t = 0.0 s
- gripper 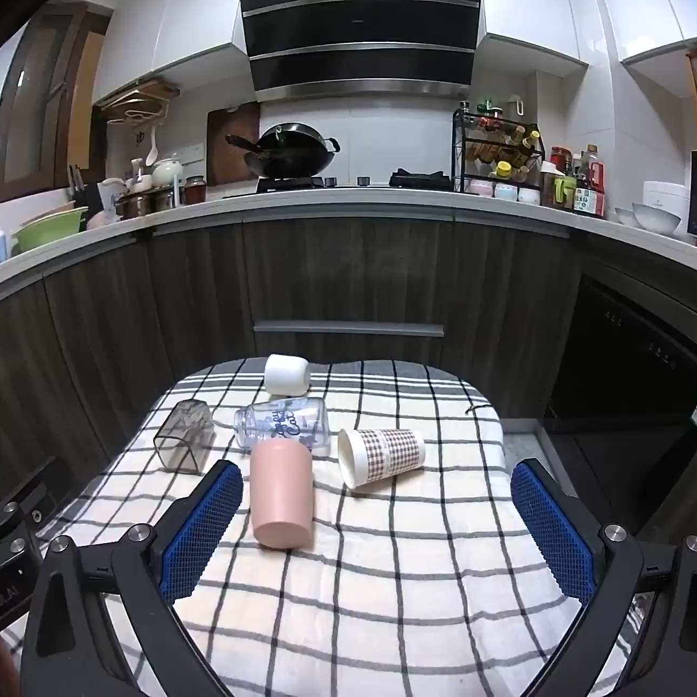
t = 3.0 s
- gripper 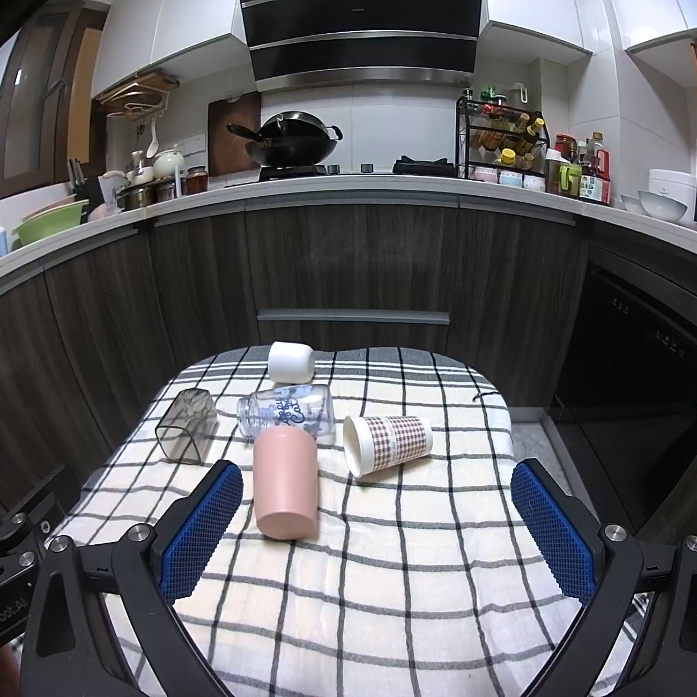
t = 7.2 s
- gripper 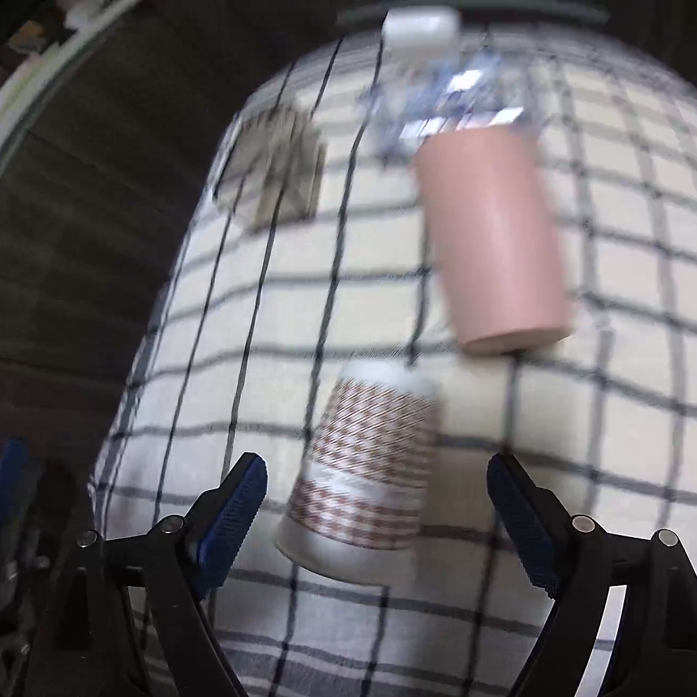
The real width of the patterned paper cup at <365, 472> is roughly 61 millimetres.
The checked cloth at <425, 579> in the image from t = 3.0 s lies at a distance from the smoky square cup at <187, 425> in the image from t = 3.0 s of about 321 millimetres.
